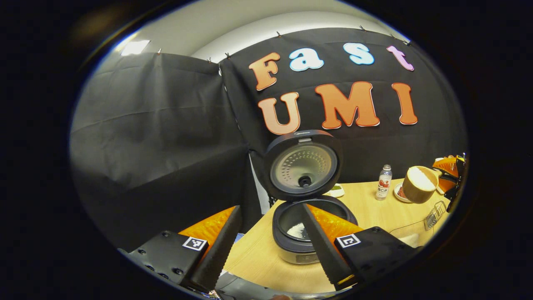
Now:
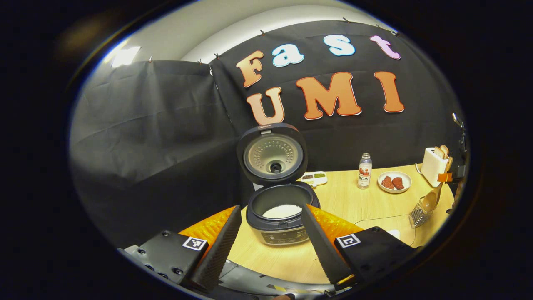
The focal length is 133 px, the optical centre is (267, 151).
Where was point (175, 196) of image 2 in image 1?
[174, 206]
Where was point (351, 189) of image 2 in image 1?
[369, 201]
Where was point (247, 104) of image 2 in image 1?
[258, 109]
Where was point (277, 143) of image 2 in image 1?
[313, 153]
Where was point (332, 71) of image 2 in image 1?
[352, 80]
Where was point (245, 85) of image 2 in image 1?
[258, 88]
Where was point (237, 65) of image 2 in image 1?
[250, 66]
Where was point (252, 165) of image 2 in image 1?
[279, 178]
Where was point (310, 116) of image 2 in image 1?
[327, 125]
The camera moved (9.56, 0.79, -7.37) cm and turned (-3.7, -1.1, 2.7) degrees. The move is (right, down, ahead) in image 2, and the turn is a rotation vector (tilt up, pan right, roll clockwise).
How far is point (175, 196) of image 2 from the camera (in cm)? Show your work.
Match in image 1: (174, 206)
Lens distortion: too large to triangulate
Depth by eye ~ 63.1 cm
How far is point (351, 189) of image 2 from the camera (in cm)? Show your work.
Match in image 1: (369, 201)
Lens distortion: too large to triangulate
Depth by eye ~ 52.0 cm
